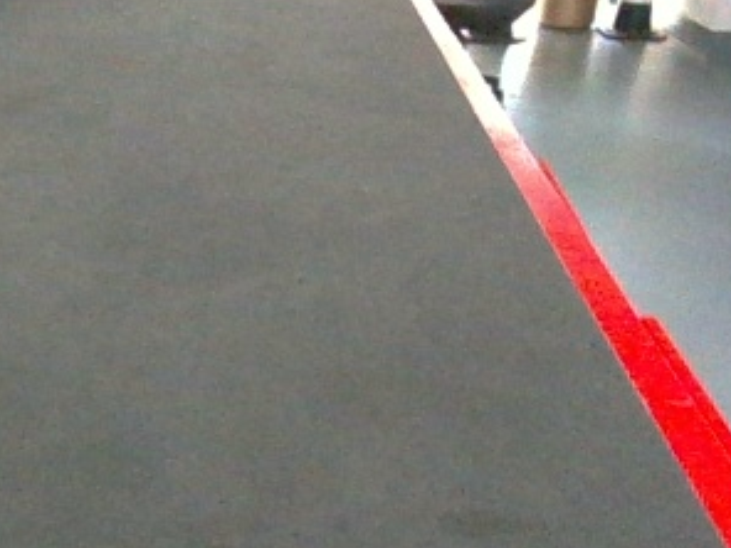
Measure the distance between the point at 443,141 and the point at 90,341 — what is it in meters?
0.453

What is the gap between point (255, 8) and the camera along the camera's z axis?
4.419ft

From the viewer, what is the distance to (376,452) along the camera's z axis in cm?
48.5

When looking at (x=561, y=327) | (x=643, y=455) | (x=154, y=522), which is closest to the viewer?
(x=154, y=522)

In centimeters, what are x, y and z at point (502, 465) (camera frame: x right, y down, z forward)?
(6.5, 9.3, 48.6)

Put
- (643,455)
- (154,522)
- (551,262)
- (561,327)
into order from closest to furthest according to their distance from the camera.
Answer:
1. (154,522)
2. (643,455)
3. (561,327)
4. (551,262)

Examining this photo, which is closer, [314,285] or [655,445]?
[655,445]

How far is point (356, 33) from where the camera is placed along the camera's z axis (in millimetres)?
1246

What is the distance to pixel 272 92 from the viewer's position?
1.018 m

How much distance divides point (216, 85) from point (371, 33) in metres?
0.284

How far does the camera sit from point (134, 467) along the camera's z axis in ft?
1.495

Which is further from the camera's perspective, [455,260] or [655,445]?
[455,260]

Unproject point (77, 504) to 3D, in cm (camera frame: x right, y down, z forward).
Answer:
(-12.9, 10.4, 42.7)

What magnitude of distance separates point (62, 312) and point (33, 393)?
9.1 centimetres

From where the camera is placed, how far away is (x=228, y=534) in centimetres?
42.1

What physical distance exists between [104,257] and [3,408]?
0.190m

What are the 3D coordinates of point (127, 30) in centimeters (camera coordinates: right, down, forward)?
(-29.3, -29.7, 121.0)

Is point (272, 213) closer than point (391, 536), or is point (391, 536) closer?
point (391, 536)

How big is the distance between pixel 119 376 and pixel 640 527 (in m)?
0.271

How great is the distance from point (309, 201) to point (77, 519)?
40.5 cm

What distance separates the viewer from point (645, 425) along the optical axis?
0.526m

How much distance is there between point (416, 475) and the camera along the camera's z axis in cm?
47.1

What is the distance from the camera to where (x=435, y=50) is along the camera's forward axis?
1.186 m
